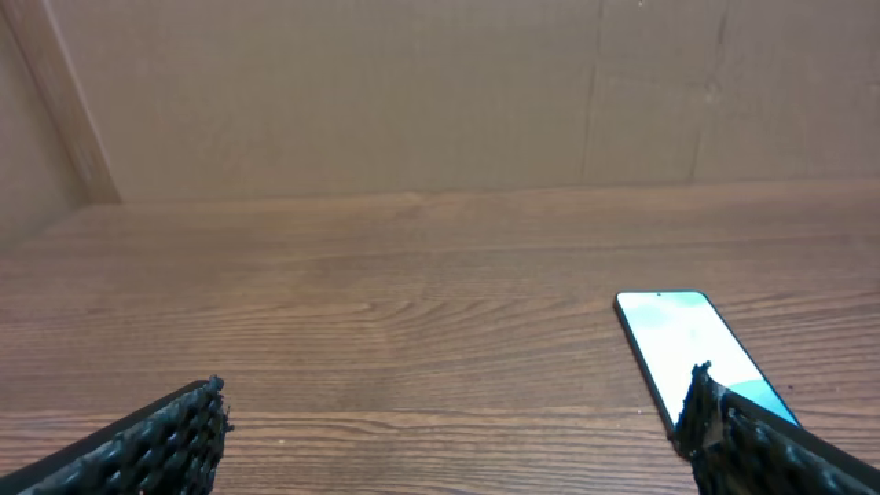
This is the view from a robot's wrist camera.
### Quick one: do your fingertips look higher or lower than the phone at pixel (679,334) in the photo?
Lower.

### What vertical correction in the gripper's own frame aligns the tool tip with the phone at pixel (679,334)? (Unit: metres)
0.135 metres down.

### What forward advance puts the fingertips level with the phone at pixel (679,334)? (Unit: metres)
0.204 metres.

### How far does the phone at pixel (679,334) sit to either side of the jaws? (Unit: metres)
0.181 metres to the right.

